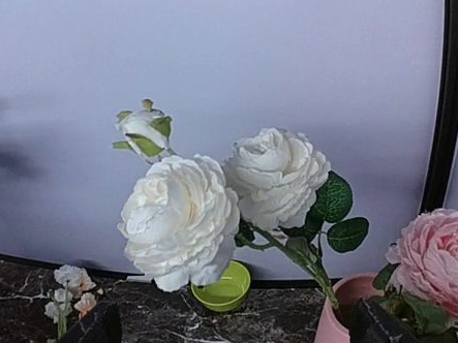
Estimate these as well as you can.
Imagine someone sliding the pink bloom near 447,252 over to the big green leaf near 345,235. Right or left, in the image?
left
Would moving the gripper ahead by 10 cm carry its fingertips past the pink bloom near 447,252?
yes
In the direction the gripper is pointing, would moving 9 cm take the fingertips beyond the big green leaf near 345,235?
no
